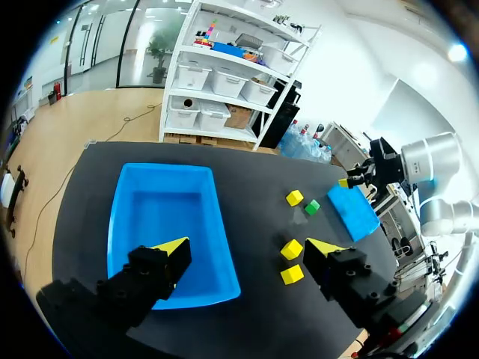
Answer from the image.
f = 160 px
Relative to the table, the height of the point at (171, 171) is 64 millimetres.
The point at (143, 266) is 189 millimetres above the table.
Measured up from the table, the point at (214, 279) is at 0 millimetres.
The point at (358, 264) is 231 millimetres above the table.
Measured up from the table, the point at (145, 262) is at 190 millimetres.
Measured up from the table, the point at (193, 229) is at 0 millimetres.
